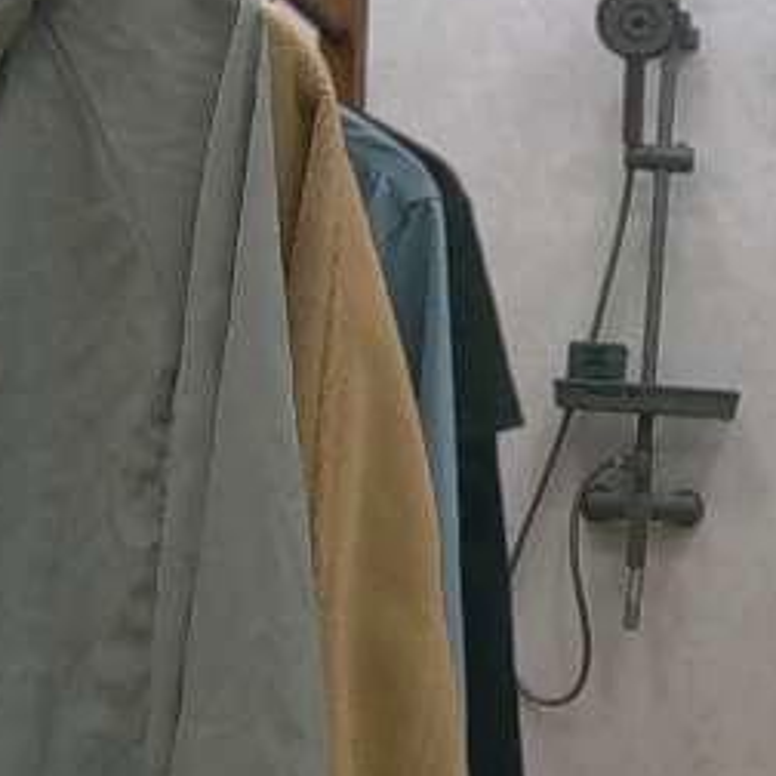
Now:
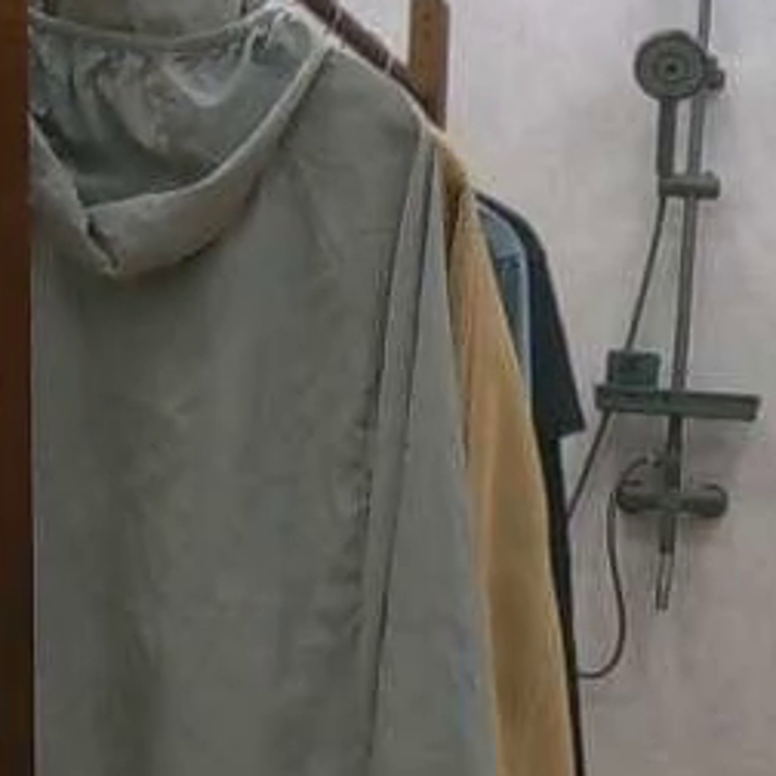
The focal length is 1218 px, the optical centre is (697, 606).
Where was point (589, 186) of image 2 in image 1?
[548, 158]
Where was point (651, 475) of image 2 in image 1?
[618, 480]
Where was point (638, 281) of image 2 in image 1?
[603, 265]
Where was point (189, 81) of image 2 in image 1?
out of view
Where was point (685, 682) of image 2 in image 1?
[656, 709]
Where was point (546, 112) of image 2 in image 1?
[500, 76]
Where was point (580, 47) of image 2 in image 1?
[537, 4]
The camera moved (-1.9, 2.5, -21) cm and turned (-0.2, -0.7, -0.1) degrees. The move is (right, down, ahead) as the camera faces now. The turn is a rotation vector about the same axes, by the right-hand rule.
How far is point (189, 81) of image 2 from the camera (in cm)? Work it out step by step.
Same point in image 1: out of view, so can't triangulate
Depth by eye ≈ 67.7 cm
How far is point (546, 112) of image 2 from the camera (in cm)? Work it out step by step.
Same point in image 1: (500, 76)
Lens distortion: small
With the camera's turn undone = (500, 76) rotated by (0.2, 0.7, 0.1) degrees = (516, 72)
Disparity in y = 72 − 112 = -40 px
Pixels from centre = 72 − 606 = -534 px
Depth = (focal length × move down − pixels from centre × move ahead) / disparity = (1218 × 2.5 − (-534) × (-21)) / (-40) = (3045 − 11214) / (-40) = -8169 / (-40) = 204.2 cm
